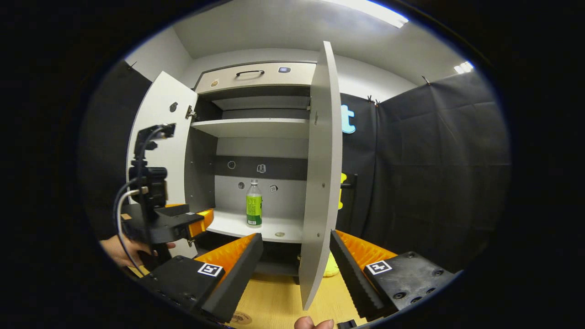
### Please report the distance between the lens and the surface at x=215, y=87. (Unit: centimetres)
Approximately 44.8 cm.

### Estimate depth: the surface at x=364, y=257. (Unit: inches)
The camera is 3.1 in from the surface at x=364, y=257.

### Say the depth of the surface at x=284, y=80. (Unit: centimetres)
45.3 cm, roughly.

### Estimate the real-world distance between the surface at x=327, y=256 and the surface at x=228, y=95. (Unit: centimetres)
I get 69.1 cm.

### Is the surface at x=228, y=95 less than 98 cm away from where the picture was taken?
Yes.

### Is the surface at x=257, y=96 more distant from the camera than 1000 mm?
No.

